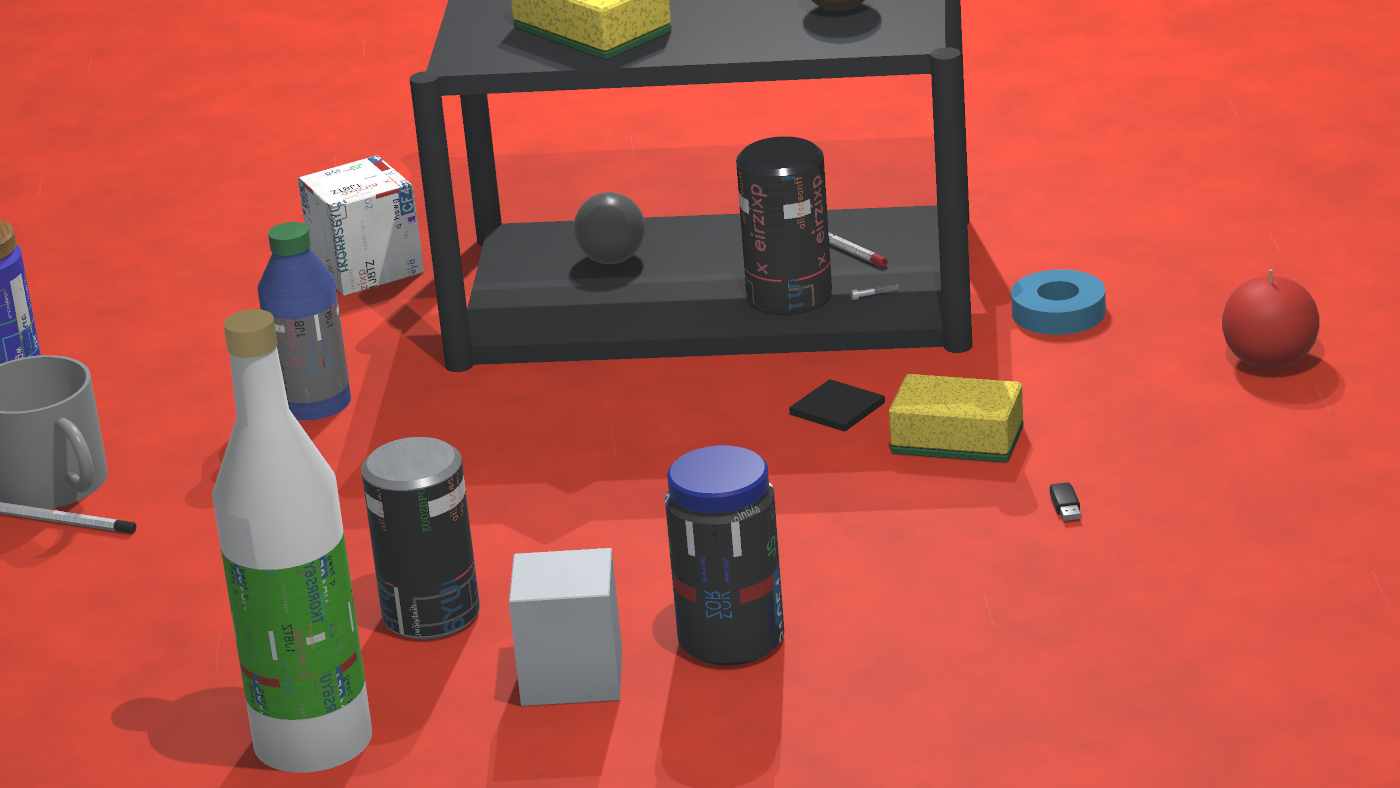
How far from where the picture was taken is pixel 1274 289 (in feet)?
8.238

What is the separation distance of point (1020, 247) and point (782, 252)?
0.768 ft

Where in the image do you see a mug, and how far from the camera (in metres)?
[48,432], 2.465 metres

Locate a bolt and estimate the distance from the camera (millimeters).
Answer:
[872,291], 2651 millimeters

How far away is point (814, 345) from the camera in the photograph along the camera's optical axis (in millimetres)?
2613

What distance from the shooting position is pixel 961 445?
245.1 centimetres

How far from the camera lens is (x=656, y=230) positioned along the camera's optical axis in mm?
2785

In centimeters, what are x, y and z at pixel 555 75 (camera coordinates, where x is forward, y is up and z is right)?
(251.8, 23.2, -10.5)

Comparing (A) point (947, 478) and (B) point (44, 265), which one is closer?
(A) point (947, 478)

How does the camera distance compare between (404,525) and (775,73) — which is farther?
(775,73)

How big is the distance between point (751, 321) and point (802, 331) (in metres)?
0.044

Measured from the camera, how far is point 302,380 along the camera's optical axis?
256.4 cm

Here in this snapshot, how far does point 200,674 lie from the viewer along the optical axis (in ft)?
7.493

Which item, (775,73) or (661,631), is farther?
(775,73)

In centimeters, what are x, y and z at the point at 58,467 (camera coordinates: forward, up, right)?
(248.0, -5.3, -46.0)

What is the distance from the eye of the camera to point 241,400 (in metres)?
2.076

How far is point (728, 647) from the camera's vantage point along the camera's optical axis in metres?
2.232

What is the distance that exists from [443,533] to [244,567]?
0.191 meters

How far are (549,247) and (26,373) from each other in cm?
45.4
